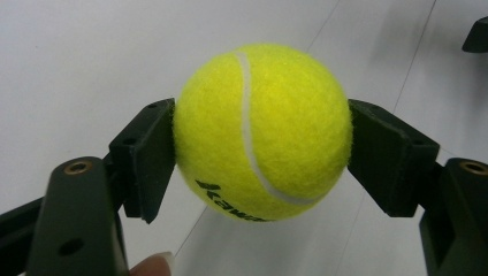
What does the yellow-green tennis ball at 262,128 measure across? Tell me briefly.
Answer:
6.8 cm
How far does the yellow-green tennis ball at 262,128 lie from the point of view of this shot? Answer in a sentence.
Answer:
I'd say 8.0 cm.
